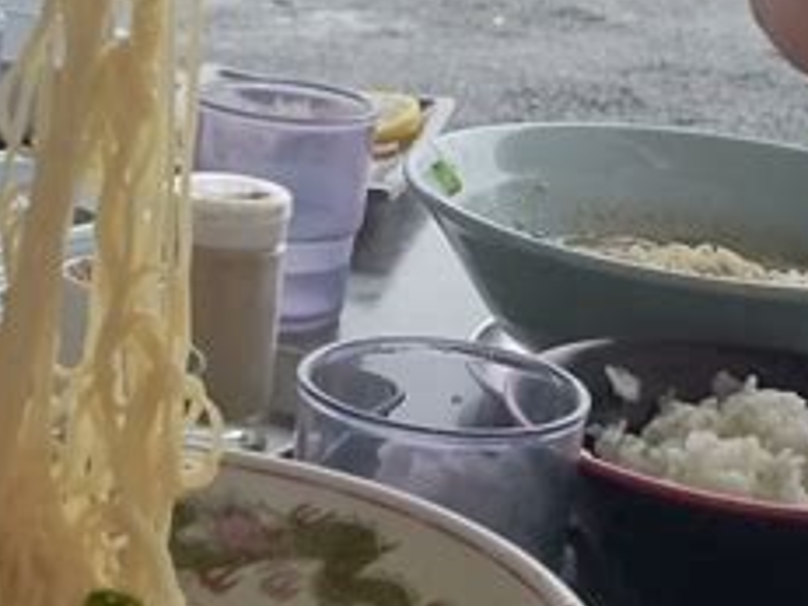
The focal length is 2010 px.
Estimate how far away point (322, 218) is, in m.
1.092
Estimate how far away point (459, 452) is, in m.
0.744
